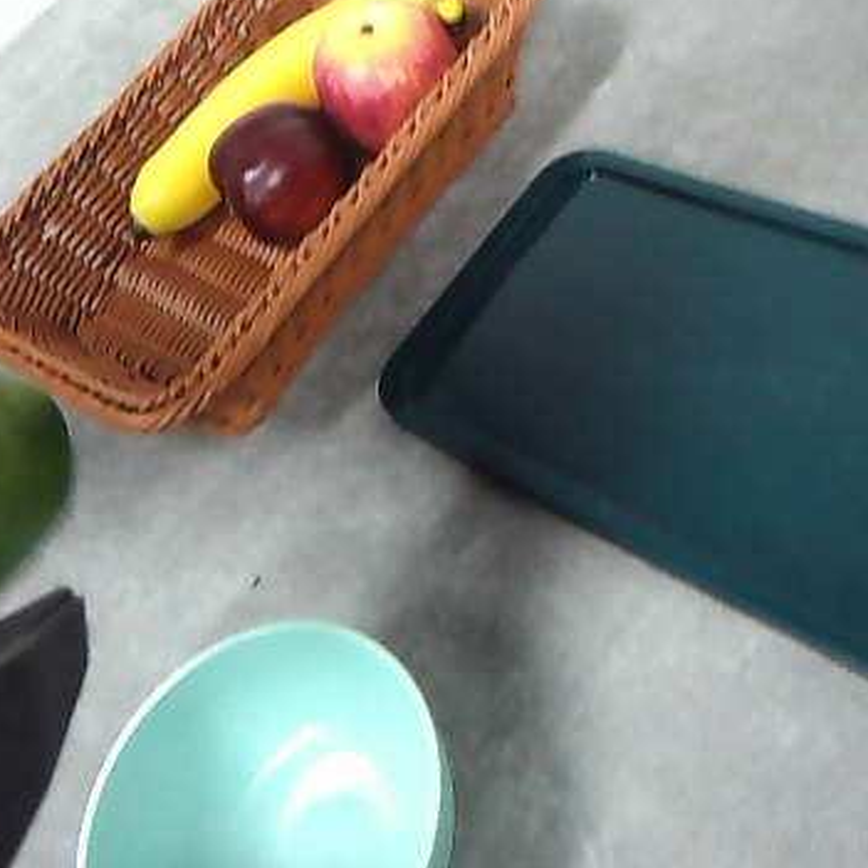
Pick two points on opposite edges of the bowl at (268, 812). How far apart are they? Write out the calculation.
Physical span ≈ 11.5 cm
Opposite edges: (95, 785), (448, 785)
Apparent span = 448 − 95 = 353 px
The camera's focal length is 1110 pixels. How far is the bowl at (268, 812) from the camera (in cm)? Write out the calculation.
Distance from the camera = focal length × physical span / apparent span = 1110 × 11.5 / 353 = 36.2 cm
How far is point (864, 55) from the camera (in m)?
0.51
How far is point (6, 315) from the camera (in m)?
0.54
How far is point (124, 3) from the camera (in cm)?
76.5
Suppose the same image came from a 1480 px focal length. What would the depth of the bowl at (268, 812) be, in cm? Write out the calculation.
Distance from the camera = focal length × physical span / apparent span = 1480 × 11.5 / 353 = 48.2 cm
